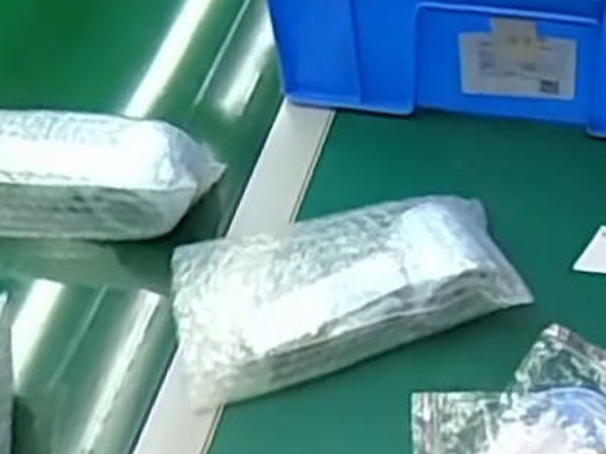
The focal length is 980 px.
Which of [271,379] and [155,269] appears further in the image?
[155,269]

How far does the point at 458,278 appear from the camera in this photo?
576 millimetres

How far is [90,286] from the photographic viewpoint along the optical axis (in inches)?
29.32

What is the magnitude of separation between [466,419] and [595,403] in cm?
7.8

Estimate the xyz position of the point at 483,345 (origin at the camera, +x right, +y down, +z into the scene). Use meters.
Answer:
(0.113, 0.074, 0.610)

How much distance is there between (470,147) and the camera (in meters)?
0.70

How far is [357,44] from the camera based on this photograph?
26.53 inches

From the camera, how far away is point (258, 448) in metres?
0.58

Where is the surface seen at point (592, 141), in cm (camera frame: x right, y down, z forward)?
(20.9, -6.1, 68.7)

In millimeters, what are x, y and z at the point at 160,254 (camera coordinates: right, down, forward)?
(-99, 18, 707)

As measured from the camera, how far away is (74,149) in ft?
2.18

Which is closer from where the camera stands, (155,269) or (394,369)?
(394,369)

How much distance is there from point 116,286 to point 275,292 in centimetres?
18.7

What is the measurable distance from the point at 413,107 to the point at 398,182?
6.4 centimetres

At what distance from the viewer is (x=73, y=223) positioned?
26.71 inches

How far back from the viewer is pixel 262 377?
59.5cm

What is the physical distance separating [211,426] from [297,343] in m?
0.07

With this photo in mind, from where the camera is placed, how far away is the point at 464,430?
1.851 feet

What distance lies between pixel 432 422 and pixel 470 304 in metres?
0.07

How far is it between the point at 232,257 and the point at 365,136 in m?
0.15
